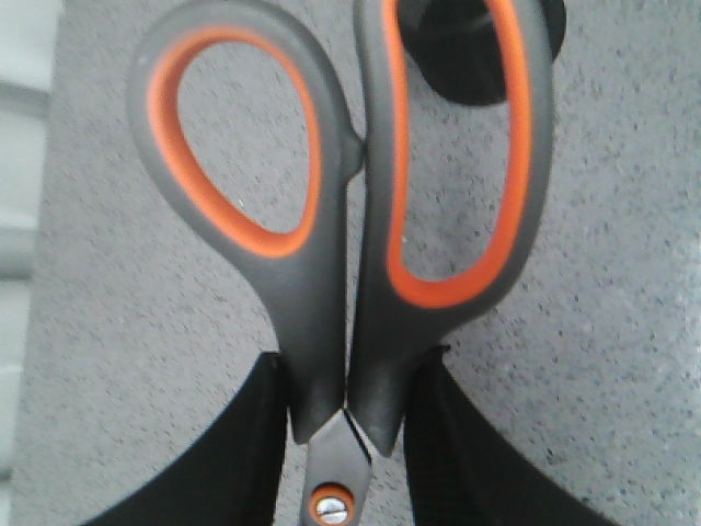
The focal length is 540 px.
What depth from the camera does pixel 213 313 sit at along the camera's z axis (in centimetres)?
36.3

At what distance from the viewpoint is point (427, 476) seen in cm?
9.1

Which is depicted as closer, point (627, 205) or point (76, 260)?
point (627, 205)

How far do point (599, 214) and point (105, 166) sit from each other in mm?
347

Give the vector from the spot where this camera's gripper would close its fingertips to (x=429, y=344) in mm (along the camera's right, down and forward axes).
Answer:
(16, -12, -9)

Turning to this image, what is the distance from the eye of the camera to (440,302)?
4.08 inches

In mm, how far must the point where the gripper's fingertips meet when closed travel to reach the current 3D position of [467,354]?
192

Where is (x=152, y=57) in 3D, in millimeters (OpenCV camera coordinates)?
(-33, -31, 91)

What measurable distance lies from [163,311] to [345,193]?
312mm

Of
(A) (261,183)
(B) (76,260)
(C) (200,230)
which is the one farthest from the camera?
(B) (76,260)

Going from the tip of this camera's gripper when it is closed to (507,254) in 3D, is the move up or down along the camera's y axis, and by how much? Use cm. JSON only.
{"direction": "up", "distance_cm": 3.1}

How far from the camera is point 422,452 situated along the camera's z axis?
0.095 meters

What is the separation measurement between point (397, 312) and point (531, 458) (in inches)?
8.43

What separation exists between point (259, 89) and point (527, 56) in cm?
30.1

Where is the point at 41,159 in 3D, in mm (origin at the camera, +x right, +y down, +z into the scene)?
(-253, -67, 444)

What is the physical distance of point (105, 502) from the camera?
0.383m

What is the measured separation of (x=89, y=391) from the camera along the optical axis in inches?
15.72

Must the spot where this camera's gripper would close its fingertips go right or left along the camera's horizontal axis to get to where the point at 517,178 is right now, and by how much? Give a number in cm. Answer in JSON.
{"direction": "right", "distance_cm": 3.0}

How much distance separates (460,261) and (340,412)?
19.9cm

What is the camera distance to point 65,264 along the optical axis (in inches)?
16.65

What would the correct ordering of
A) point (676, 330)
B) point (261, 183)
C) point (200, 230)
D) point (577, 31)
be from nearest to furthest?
point (200, 230), point (676, 330), point (577, 31), point (261, 183)

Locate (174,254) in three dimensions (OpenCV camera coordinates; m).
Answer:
(-0.124, 0.009, 0.382)

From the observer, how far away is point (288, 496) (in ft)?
1.085

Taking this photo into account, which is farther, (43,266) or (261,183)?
(43,266)

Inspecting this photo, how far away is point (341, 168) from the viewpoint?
100 millimetres

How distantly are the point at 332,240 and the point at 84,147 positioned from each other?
39.0 centimetres
